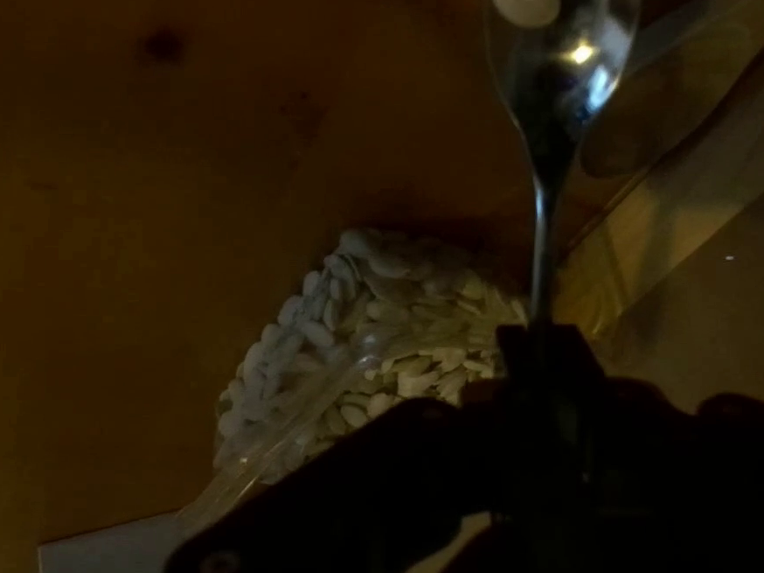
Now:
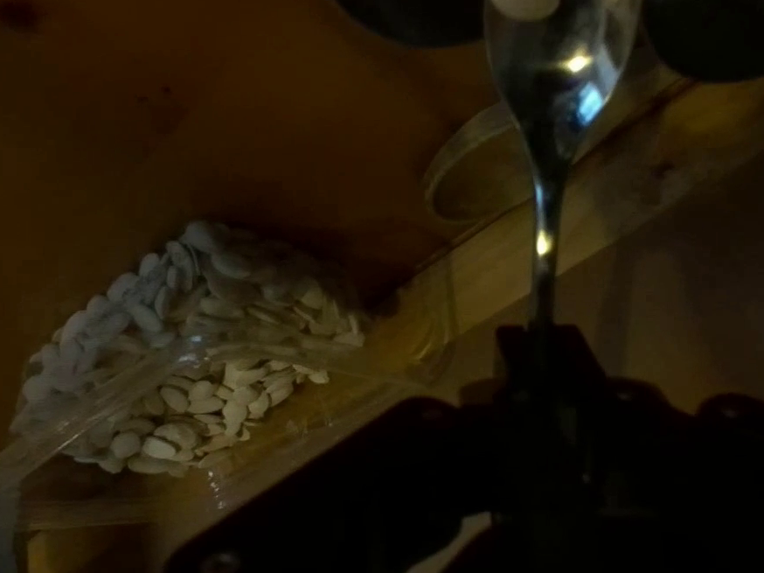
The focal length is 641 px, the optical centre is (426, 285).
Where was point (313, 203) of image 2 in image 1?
[456, 191]
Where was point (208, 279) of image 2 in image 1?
[370, 284]
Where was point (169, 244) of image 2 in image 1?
[326, 259]
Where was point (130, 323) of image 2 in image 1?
[304, 342]
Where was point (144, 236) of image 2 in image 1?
[302, 257]
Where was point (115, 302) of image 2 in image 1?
[287, 325]
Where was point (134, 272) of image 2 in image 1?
[298, 293]
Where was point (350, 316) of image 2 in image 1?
[514, 302]
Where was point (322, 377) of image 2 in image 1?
[492, 371]
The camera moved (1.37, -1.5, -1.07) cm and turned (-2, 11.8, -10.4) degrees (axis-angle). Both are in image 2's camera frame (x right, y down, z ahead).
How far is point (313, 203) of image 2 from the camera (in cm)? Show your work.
Same point in image 1: (456, 191)
Lens distortion: small
With the camera's turn undone = (456, 191) rotated by (2, -11.8, 10.4) degrees = (343, 162)
Parallax in y = 162 − 203 = -41 px
Pixels from centre = 162 − 285 = -123 px
Depth = (focal length × move down − pixels from centre × move ahead) / parallax = (641 × (-1.5) − (-123) × (-1.07)) / (-41) = (-961.5 − 131.61) / (-41) = -1093.11 / (-41) = 26.7 cm
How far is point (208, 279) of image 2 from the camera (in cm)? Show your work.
Same point in image 1: (370, 284)
Lens distortion: small
With the camera's turn undone = (370, 284) rotated by (2, -11.8, 10.4) degrees = (236, 238)
Parallax in y = 238 − 279 = -41 px
Pixels from centre = 238 − 285 = -47 px
Depth = (focal length × move down − pixels from centre × move ahead) / parallax = (641 × (-1.5) − (-47) × (-1.07)) / (-41) = (-961.5 − 50.29) / (-41) = -1011.79 / (-41) = 24.7 cm
